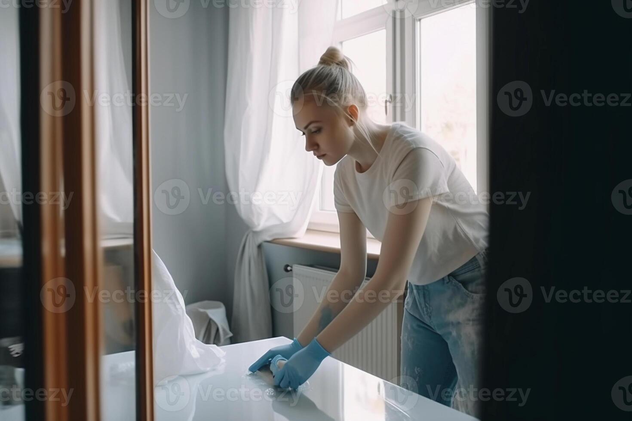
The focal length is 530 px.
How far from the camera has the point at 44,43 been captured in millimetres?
323

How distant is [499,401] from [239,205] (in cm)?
256

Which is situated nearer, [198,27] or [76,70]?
[76,70]

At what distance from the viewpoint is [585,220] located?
0.25 meters

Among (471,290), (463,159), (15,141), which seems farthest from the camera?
(463,159)

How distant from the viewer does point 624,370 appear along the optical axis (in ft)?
0.79

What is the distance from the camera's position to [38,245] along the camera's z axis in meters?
0.33

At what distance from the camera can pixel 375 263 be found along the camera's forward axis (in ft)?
6.88

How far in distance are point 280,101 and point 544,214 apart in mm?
2415

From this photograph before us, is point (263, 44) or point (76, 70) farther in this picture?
point (263, 44)

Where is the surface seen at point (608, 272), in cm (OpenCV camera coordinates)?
(13, 3, 24)

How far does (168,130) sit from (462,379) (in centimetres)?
217

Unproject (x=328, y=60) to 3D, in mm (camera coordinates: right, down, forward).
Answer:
(31, -379, 1340)

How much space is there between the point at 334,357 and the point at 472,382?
1182 millimetres

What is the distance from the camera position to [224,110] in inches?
119

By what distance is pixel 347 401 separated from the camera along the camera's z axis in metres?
0.88

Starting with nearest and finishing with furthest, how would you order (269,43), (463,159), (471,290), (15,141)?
(15,141) < (471,290) < (463,159) < (269,43)

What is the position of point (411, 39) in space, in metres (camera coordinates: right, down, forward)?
(0.40, -0.72, 2.22)

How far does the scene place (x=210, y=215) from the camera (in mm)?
3023

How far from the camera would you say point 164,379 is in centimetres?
96

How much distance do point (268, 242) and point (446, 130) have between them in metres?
1.14

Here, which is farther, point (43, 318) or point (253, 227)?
point (253, 227)

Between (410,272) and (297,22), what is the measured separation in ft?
5.48
